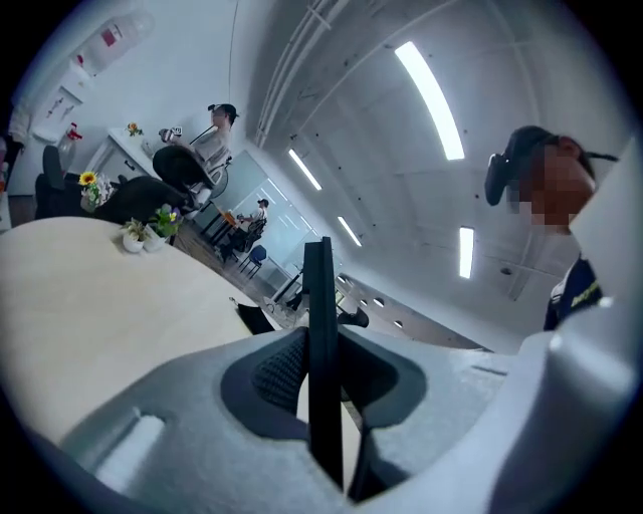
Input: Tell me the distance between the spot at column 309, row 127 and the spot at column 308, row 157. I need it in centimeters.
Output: ~84.3 cm
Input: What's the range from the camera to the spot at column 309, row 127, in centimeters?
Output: ~328.9 cm
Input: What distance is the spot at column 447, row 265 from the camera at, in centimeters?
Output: ~354.6 cm
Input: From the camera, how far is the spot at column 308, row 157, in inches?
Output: ~157.4 in
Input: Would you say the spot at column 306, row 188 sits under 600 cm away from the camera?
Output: yes
